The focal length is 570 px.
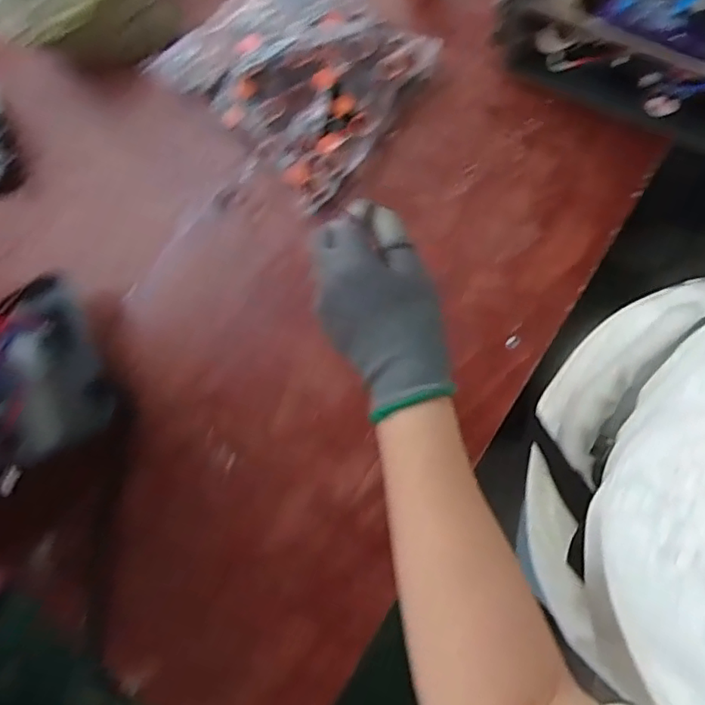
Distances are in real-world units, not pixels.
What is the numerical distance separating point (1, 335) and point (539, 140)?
0.51 metres

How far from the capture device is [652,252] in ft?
3.19

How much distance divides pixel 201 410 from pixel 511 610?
347 mm

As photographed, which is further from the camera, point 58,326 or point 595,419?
point 58,326

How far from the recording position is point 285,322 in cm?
57.0

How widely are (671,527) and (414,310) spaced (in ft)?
0.59

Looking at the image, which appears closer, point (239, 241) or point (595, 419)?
point (595, 419)

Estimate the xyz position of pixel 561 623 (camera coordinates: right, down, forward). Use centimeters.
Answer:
(14.9, 18.5, 41.8)

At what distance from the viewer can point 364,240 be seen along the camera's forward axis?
1.222ft

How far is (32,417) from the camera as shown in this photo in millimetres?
543

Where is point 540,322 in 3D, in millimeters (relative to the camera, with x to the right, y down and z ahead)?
(180, -30, 526)

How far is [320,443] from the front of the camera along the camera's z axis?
0.56 meters

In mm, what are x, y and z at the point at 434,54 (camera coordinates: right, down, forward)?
(82, -297, 527)

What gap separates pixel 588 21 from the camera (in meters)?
0.40

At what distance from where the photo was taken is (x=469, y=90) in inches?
21.50

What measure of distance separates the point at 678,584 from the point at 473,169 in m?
0.43

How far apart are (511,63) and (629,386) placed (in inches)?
13.71

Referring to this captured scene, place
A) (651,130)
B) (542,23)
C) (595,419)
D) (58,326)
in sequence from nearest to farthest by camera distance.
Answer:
(595,419) → (542,23) → (651,130) → (58,326)

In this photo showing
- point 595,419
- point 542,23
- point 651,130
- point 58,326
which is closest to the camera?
point 595,419

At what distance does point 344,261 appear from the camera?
0.36m

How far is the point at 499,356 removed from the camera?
0.52m

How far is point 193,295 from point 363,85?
0.27 meters
